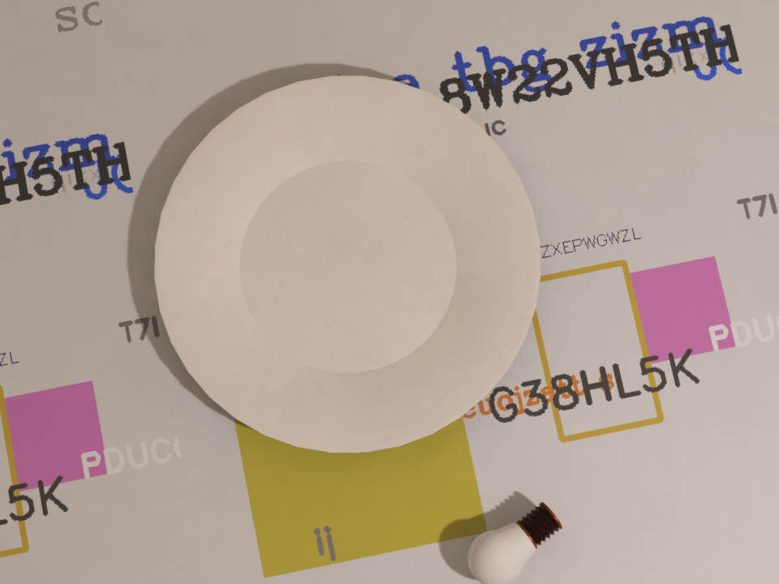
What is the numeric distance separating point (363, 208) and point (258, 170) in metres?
0.057

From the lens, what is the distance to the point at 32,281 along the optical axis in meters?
0.925

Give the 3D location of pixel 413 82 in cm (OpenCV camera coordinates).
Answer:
(1.2, -10.9, 94.7)

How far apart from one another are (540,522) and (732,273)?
6.47 inches

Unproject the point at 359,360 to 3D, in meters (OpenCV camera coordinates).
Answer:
(-0.015, 0.034, 0.914)

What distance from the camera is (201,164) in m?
0.921

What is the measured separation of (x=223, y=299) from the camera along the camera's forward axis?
915mm

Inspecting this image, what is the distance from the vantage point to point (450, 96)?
94.6cm

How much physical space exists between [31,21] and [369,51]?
0.582 ft

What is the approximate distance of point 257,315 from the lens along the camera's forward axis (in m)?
0.918

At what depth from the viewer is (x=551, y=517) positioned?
0.884m

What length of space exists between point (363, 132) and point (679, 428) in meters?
0.219

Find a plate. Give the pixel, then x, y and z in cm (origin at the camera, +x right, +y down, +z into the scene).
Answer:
[347,264], at (-2.1, -1.4, 92.4)

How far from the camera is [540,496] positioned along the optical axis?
90.5 cm

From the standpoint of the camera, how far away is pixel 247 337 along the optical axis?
0.912 meters
